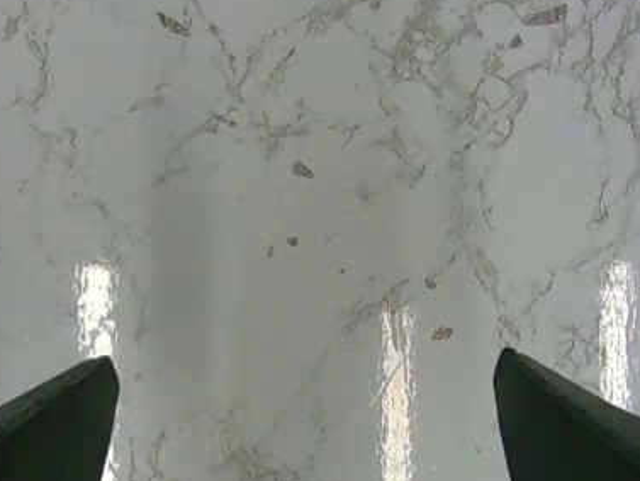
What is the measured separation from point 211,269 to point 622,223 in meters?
0.211

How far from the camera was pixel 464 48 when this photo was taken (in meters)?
0.335

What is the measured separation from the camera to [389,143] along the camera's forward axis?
325 mm

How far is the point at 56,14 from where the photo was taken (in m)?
0.300

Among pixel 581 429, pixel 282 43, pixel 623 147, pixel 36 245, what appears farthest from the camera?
pixel 623 147

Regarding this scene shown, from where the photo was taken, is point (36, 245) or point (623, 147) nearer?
point (36, 245)

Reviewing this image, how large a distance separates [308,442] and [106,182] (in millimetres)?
152

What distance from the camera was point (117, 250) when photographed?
299mm

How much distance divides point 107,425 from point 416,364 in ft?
0.678

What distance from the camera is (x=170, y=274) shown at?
30.3 centimetres

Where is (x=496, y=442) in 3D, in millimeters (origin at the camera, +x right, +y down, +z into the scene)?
(88, 101, 327)

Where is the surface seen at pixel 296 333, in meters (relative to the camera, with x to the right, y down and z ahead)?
(-0.011, 0.044, 0.312)

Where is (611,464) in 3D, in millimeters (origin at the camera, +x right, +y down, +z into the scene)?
(41, 31, 90)

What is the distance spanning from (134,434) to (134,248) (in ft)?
0.277

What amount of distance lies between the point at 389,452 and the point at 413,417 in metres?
0.021

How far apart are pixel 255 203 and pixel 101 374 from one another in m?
0.183

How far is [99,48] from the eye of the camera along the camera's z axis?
0.994ft

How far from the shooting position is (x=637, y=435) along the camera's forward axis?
3.72 inches

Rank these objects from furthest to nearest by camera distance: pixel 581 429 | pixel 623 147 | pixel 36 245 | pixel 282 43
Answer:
1. pixel 623 147
2. pixel 282 43
3. pixel 36 245
4. pixel 581 429

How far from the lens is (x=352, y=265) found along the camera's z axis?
0.319 meters

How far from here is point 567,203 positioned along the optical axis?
34.0 cm

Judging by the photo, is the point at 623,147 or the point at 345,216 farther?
the point at 623,147

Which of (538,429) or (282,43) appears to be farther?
(282,43)
